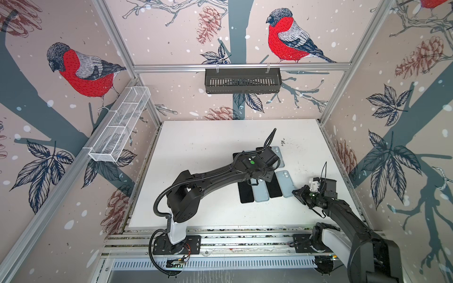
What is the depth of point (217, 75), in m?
0.962
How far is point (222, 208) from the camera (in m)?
0.862
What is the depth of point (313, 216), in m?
0.832
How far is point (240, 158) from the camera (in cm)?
59.6
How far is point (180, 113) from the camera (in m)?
1.245
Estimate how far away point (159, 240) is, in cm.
75.3
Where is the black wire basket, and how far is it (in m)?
(244, 82), 1.091 m
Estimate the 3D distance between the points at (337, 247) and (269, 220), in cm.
31.2
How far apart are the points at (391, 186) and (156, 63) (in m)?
1.294
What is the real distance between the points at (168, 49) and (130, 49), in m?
0.200
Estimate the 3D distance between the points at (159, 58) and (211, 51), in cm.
29.5
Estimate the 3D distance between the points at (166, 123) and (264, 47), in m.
0.824
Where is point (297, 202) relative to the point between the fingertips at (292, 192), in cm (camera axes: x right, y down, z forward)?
1.1, 4.0, -3.5
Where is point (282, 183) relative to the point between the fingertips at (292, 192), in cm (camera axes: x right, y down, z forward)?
-3.4, -3.1, 6.2
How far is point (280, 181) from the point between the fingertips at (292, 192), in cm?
8.9
